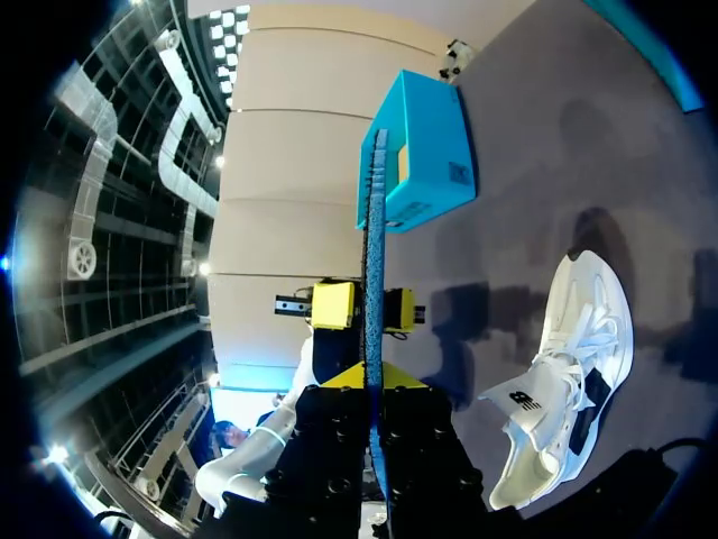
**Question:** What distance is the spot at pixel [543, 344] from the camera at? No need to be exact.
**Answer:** 18 centimetres.

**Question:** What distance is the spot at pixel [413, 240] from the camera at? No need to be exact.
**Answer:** 65 centimetres.

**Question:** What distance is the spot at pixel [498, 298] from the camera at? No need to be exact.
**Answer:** 34 centimetres.

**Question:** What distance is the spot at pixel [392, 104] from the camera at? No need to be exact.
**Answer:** 48 centimetres.

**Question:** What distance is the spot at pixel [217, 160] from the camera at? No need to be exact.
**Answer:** 423 centimetres.

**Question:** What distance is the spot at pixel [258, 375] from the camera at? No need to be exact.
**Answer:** 181 centimetres.

